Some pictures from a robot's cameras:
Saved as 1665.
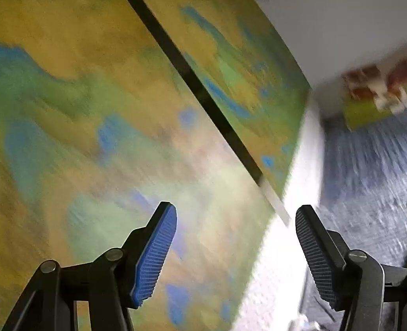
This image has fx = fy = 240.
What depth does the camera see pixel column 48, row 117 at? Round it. Maybe 15 inches.
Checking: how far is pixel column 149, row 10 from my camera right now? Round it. About 27 inches from the camera.
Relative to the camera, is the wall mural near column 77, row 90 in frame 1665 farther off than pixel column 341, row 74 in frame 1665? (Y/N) N.
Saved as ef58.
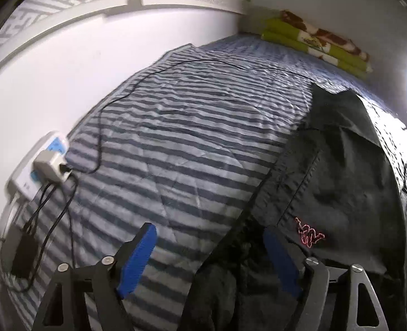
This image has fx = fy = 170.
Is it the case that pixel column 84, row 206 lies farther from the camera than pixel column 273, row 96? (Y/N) N.
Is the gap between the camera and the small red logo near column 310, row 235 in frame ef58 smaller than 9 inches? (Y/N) Y.
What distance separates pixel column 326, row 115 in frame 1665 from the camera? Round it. Somewhere near 80 inches.
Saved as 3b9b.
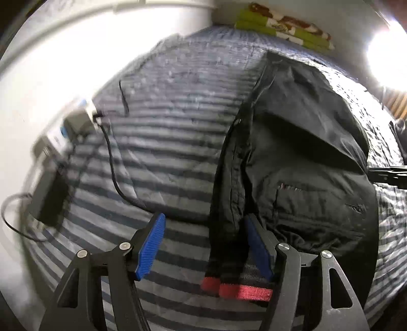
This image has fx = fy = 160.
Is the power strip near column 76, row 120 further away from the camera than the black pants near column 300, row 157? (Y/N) Y.
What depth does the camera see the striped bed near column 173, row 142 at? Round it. Around 8 inches.
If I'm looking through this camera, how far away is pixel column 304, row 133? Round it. Estimated at 7 inches.
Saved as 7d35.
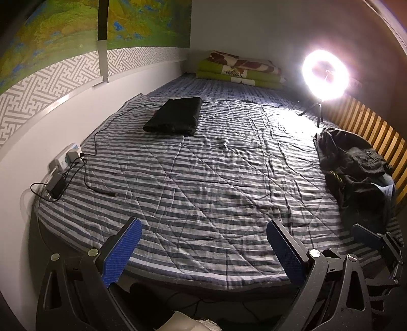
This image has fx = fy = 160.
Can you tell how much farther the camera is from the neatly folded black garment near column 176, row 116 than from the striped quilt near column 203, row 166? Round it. Roughly 6 inches farther from the camera.
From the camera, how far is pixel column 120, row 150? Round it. Its depth is about 20 inches.
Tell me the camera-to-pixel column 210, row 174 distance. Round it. It's roughly 17 inches from the lens.
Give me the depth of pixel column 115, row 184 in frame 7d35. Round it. Maybe 15 inches.
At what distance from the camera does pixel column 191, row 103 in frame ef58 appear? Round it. Depth: 12 inches.
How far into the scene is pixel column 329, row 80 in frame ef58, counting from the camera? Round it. Looks like 20 inches.
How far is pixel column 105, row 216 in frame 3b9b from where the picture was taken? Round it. Looks like 6 inches.
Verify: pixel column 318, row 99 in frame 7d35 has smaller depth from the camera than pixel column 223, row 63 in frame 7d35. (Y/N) Y.
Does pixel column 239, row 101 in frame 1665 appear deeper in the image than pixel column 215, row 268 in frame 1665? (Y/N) Y.
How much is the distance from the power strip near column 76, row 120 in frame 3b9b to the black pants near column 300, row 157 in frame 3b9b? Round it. 14 inches or so.
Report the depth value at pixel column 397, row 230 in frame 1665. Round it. The depth is 29 inches.
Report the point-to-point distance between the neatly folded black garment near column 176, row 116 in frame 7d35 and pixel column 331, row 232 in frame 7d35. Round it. It's about 27 inches.
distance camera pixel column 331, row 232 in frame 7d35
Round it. I'd estimate 11 inches.
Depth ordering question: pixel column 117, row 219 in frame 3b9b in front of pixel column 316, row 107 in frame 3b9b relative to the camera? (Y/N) Y.
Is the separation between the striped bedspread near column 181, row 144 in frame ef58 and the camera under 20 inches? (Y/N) Y.
